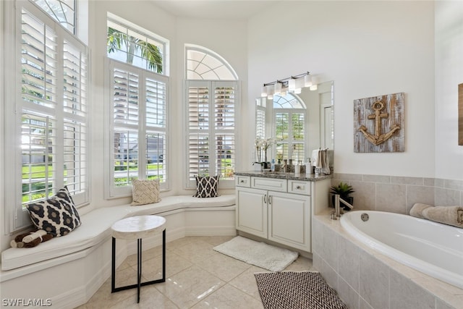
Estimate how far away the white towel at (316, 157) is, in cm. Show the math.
Opposite edges: (316, 149), (315, 166)
True span ≈ 23.1 cm
Span in the image = √((316 − 315)² + (166 − 149)²) = 17 px
Focal length ≈ 210 px
Depth = focal length × true span / span in the image = 210 × 23.1 / 17 = 285.4 cm
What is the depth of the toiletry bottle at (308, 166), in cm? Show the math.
Opposite edges: (308, 158), (309, 174)
True span ≈ 22.2 cm
Span in the image = √((309 − 308)² + (174 − 158)²) = 16 px
Depth = focal length × true span / span in the image = 210 × 22.2 / 16 = 291.4 cm
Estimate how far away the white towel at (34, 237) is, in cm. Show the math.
Opposite edges: (21, 240), (46, 232)
True span ≈ 20.1 cm
Span in the image = √((46 − 21)² + (240 − 232)²) = 26 px
Depth = focal length × true span / span in the image = 210 × 20.1 / 26 = 162.3 cm
